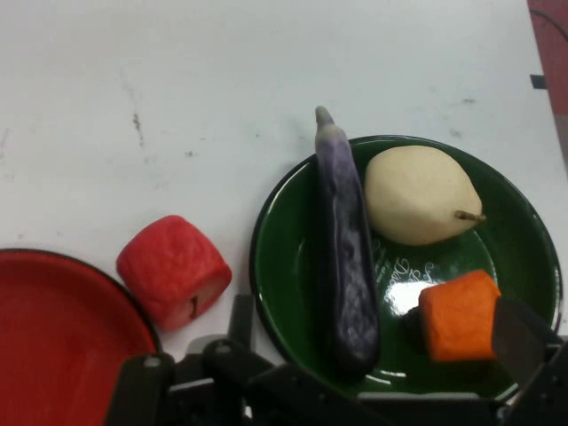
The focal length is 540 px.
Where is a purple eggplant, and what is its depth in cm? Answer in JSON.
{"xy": [345, 257], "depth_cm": 37.1}
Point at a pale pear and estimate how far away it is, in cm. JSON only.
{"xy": [418, 194], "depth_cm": 38.0}
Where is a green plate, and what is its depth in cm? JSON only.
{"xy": [524, 222], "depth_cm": 41.0}
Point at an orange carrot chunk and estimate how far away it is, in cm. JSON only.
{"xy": [457, 315], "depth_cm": 34.6}
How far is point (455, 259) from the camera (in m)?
0.420
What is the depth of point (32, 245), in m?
0.427
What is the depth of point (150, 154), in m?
0.469
